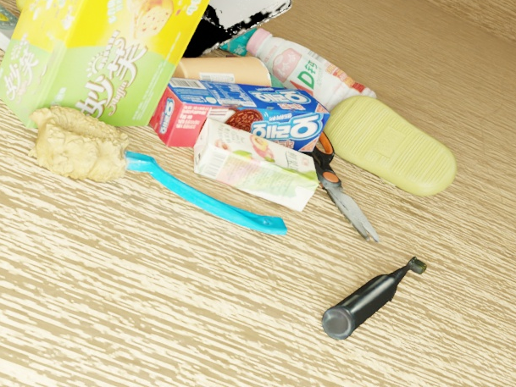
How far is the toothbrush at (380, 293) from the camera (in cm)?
69.7
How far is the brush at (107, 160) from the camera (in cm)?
68.7
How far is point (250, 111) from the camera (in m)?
0.827
